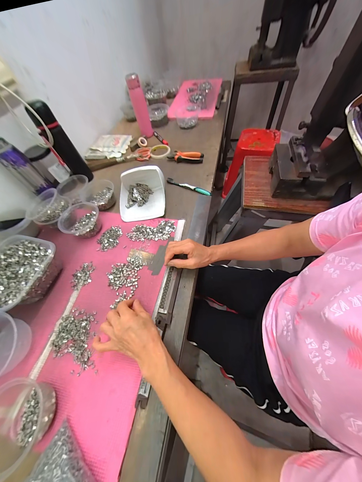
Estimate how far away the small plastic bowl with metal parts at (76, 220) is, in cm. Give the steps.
Edges: (57, 222), (101, 222)
True size across the line of sight ≈ 13.6 cm
Apparent size = 101 - 57 = 44 px
Focal length ≈ 160 px
Distance = focal length · true size / apparent size = 160 · 13.6 / 44 = 49.5 cm
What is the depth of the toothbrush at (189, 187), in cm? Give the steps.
Edges: (166, 179), (211, 194)
True size across the line of sight ≈ 17.1 cm
Apparent size = √((211 - 166)² + (194 - 179)²) = 47 px
Distance = focal length · true size / apparent size = 160 · 17.1 / 47 = 58.2 cm
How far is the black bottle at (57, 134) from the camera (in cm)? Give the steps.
Edges: (34, 100), (89, 181)
True size across the line of sight ≈ 34.4 cm
Apparent size = √((89 - 34)² + (181 - 100)²) = 98 px
Distance = focal length · true size / apparent size = 160 · 34.4 / 98 = 56.2 cm
